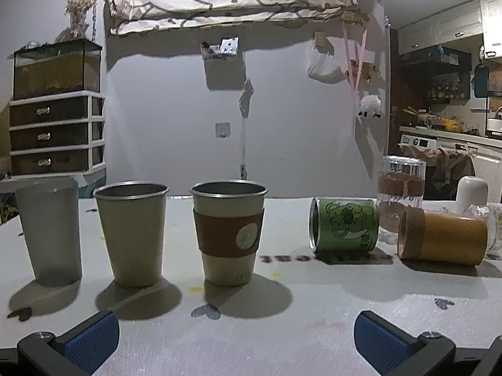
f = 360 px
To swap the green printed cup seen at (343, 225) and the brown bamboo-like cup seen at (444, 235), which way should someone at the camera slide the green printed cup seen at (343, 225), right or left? right
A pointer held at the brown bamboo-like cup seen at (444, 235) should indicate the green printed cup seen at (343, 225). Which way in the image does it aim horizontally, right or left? left
